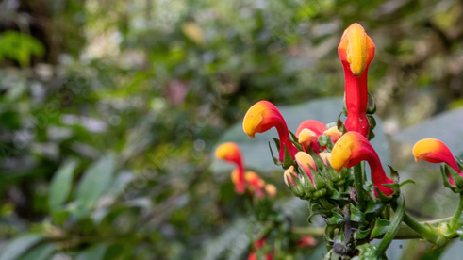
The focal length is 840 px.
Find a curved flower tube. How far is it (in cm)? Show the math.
Pixel: (356, 75)
Edges: (355, 23), (357, 132)
Span in pixels = √((357 − 355)² + (132 − 23)²) = 109 px
True span ≈ 3.4 cm
Depth = focal length × true span / span in pixels = 840 × 3.4 / 109 = 26.2 cm
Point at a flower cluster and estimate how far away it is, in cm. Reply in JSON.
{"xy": [347, 212], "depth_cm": 25.3}
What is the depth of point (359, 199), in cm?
24.9
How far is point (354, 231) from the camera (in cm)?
25.2
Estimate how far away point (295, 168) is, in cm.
25.9
